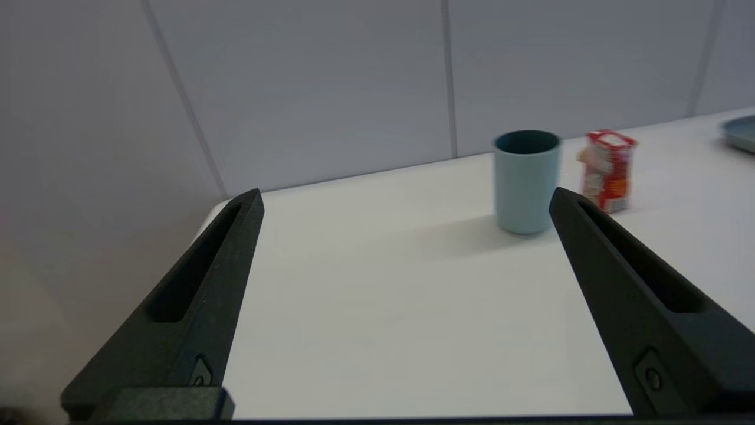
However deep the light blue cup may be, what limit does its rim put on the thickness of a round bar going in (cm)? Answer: 6.9 centimeters.
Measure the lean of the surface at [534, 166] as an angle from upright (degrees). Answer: 7 degrees.
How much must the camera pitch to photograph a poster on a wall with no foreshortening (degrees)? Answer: 30 degrees.
